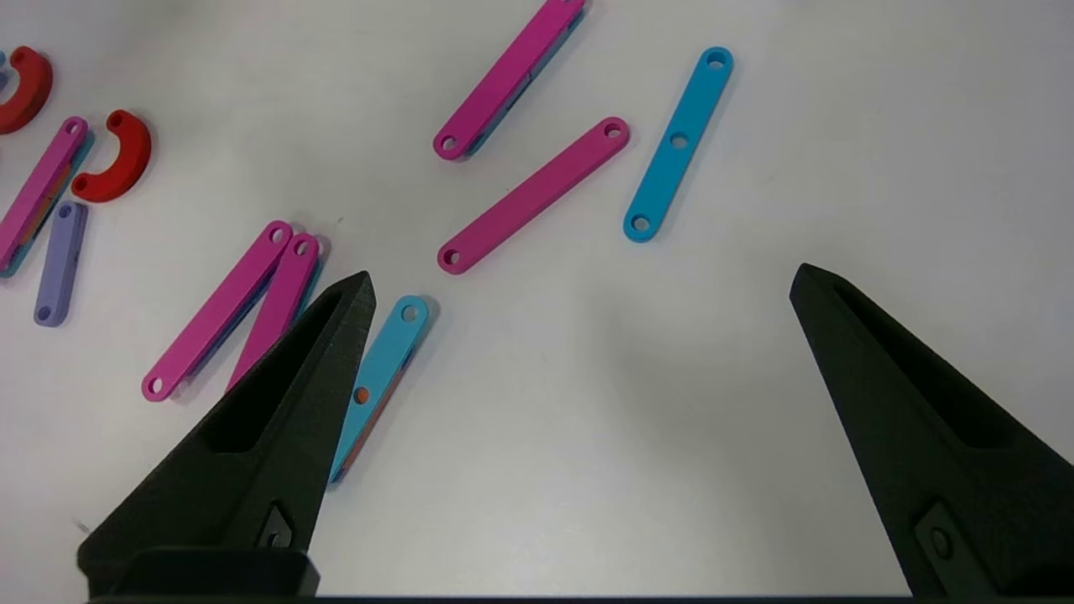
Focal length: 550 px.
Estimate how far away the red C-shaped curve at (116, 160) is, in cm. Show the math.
Physical size ≈ 6.4 cm
Endpoints: (94, 201), (140, 119)
Apparent size = √((140 - 94)² + (201 - 119)²) = 94 px
Distance = focal length × physical size / apparent size = 550 × 6.4 / 94 = 37.4 cm
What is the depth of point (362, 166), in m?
0.335
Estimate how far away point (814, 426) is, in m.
0.249
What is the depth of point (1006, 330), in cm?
24.3
